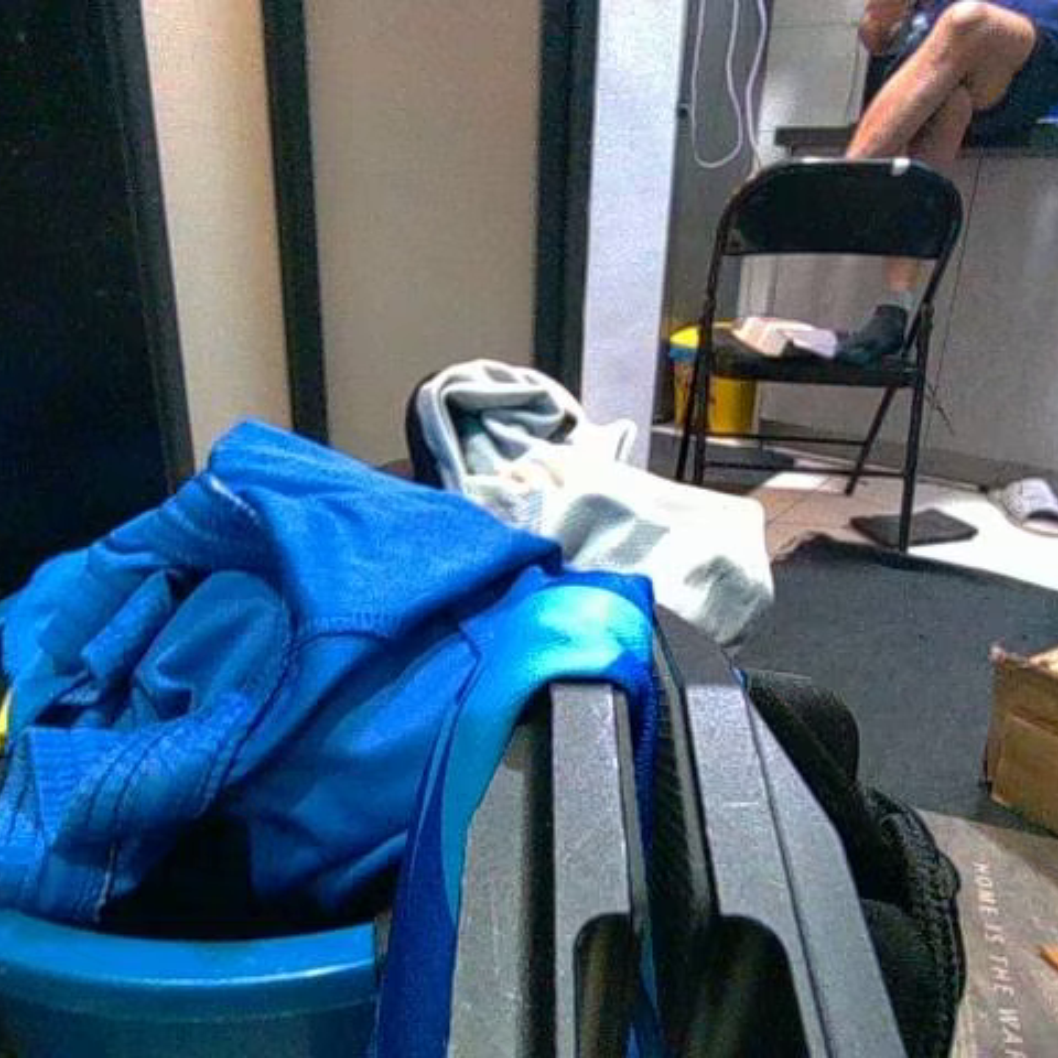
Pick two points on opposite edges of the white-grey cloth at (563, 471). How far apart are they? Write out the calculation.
Real size: about 17.1 cm
Edges: (418, 388), (772, 591)
Size in the image = sqrt((772 - 418)^2 + (591 - 388)^2) = 408 px
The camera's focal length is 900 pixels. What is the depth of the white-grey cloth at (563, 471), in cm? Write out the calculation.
Distance from the camera = focal length * real size / size in the image = 900 * 17.1 / 408 = 37.7 cm
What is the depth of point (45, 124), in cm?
39.6
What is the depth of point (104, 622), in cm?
33.1
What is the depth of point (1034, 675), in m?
1.015
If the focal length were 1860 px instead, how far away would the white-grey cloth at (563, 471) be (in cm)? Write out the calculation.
Distance from the camera = focal length * real size / size in the image = 1860 * 17.1 / 408 = 78.0 cm
